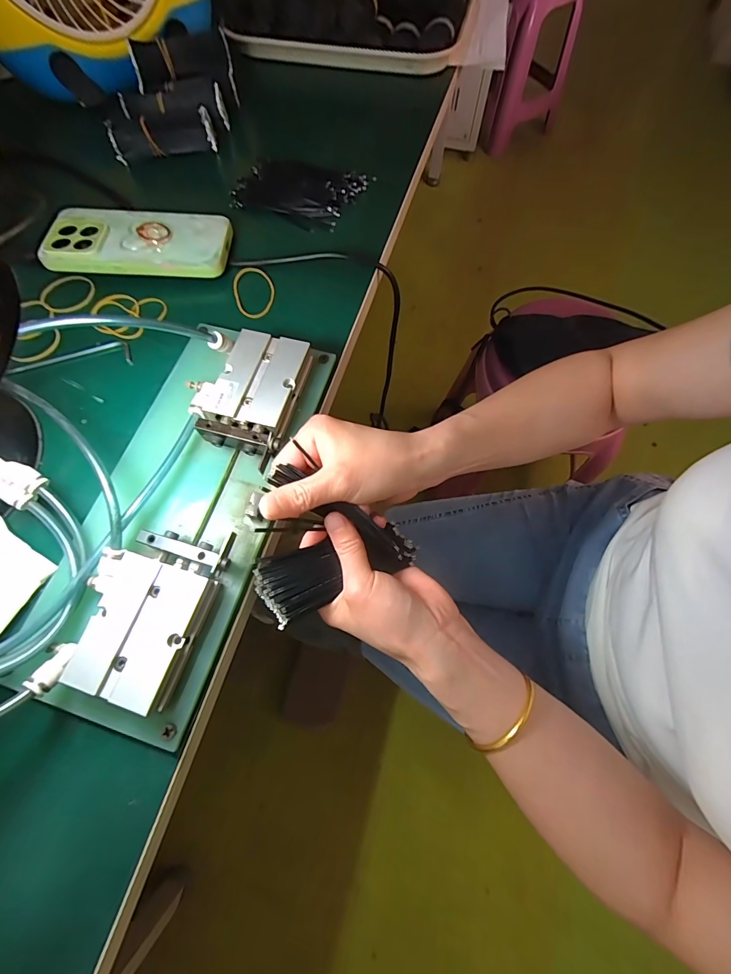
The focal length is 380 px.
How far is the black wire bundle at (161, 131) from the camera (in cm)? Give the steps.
Edges: (110, 143), (214, 126)
True span across the line of sight ≈ 11.2 cm
Apparent span = √((214 − 110)² + (143 − 126)²) = 105 px
Distance = focal length × true span / apparent span = 380 × 11.2 / 105 = 40.5 cm
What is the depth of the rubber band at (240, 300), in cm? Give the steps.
Edges: (253, 266), (253, 320)
True span across the line of sight ≈ 4.8 cm
Apparent span = 320 − 266 = 54 px
Distance = focal length × true span / apparent span = 380 × 4.8 / 54 = 33.8 cm
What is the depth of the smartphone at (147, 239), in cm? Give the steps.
Edges: (42, 239), (229, 248)
True span across the line of sight ≈ 16.8 cm
Apparent span = √((229 − 42)² + (248 − 239)²) = 187 px
Distance = focal length × true span / apparent span = 380 × 16.8 / 187 = 34.1 cm
